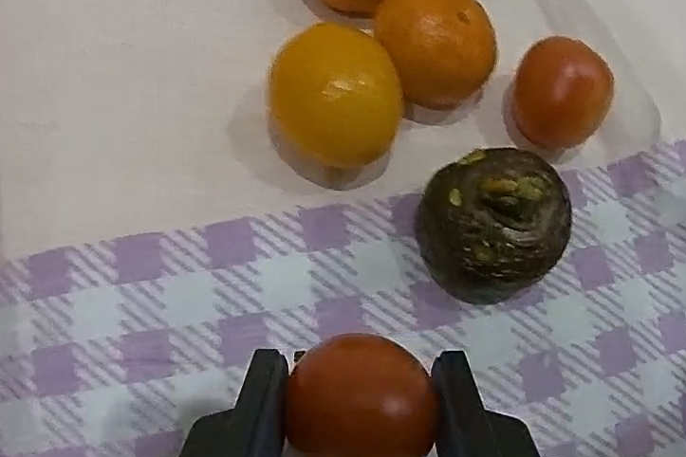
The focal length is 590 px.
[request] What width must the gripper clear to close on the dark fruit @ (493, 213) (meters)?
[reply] approximately 0.042 metres
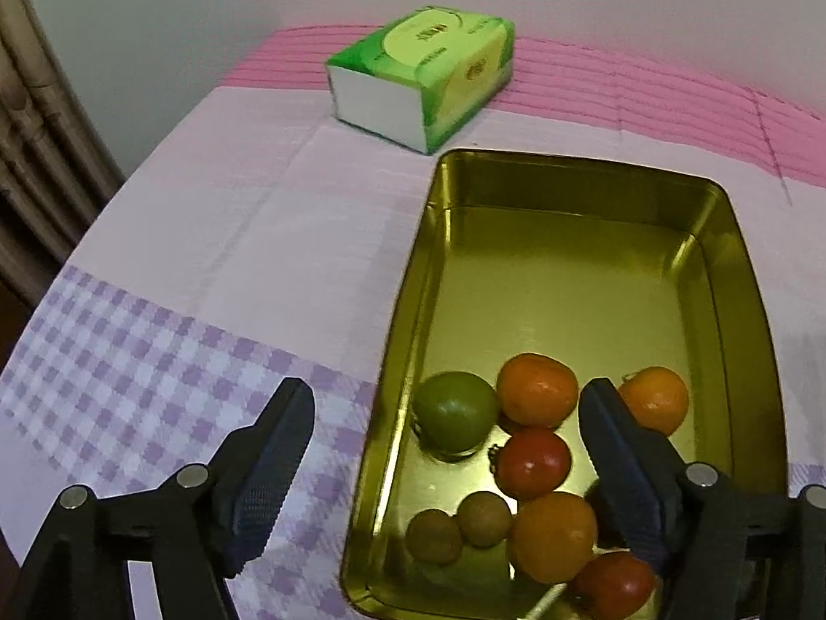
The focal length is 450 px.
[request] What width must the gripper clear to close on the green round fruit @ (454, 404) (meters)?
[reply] approximately 0.036 metres
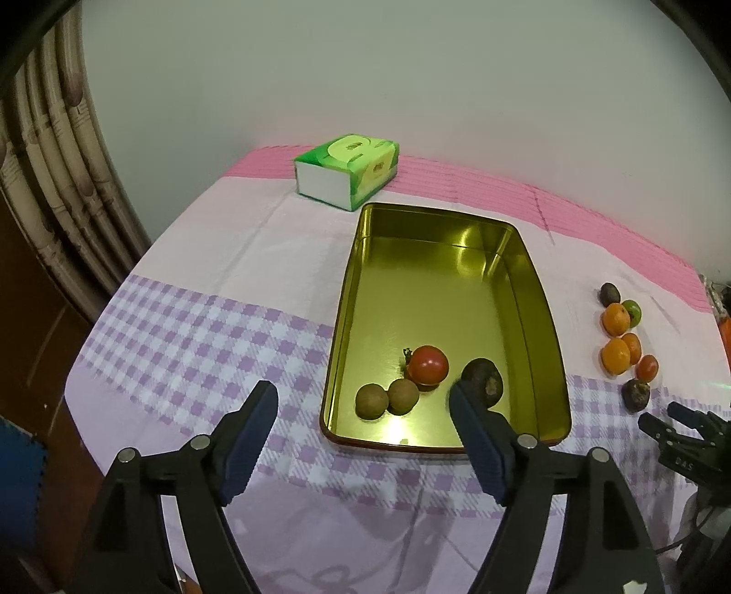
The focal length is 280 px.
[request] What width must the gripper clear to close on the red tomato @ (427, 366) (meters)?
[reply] approximately 0.032 metres
